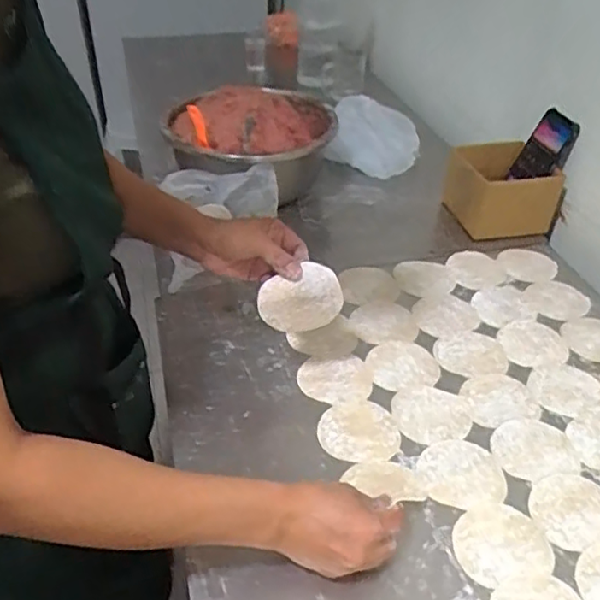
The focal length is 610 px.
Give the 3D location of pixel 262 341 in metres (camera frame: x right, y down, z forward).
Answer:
(-0.046, 0.051, 0.755)

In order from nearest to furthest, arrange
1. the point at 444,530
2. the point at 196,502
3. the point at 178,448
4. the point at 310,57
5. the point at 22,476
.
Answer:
the point at 22,476, the point at 196,502, the point at 444,530, the point at 178,448, the point at 310,57

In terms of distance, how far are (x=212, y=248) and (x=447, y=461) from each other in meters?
0.33

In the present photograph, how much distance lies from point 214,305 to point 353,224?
1.070 ft

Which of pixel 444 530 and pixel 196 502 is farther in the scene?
pixel 444 530

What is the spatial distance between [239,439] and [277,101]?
0.58 metres

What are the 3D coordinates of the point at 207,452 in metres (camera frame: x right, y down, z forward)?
(-0.097, 0.160, 0.641)

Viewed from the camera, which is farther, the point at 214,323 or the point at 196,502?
the point at 214,323

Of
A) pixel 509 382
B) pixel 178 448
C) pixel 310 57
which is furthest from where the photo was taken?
pixel 310 57

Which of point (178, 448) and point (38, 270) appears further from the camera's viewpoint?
point (178, 448)

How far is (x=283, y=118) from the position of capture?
3.328 feet

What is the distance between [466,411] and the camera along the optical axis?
678mm

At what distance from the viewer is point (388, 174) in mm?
1038

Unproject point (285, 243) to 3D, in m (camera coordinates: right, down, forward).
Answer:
(-0.016, -0.059, 0.636)

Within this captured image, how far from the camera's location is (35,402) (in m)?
0.56

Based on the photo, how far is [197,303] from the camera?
82.3 cm

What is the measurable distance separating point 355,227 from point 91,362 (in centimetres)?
57.8

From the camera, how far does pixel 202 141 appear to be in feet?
2.89

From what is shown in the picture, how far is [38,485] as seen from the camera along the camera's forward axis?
0.39 m

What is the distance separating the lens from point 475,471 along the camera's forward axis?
619 millimetres

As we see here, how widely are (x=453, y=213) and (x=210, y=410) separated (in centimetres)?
53.8

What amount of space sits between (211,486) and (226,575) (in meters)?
0.12

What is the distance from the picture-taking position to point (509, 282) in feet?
2.79
